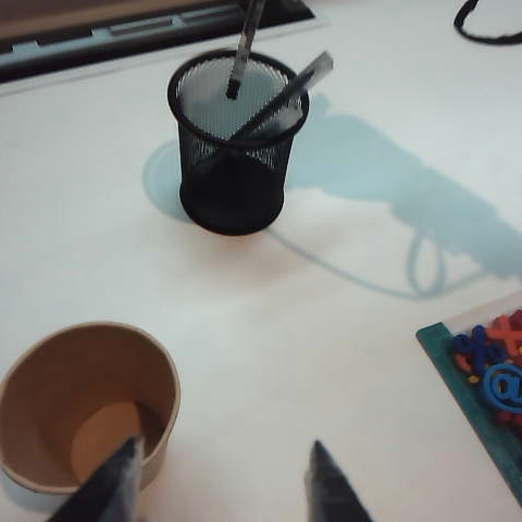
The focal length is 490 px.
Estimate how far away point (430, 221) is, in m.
0.41
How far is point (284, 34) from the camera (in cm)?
52.0
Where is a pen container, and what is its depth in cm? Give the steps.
Position in the image: (235, 151)
Edges: (179, 142), (291, 142)
Apparent size = 291 - 179 = 112 px
Physical size: about 7.3 cm
Depth = focal length * physical size / apparent size = 490 * 7.3 / 112 = 31.9 cm
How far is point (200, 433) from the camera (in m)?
0.30
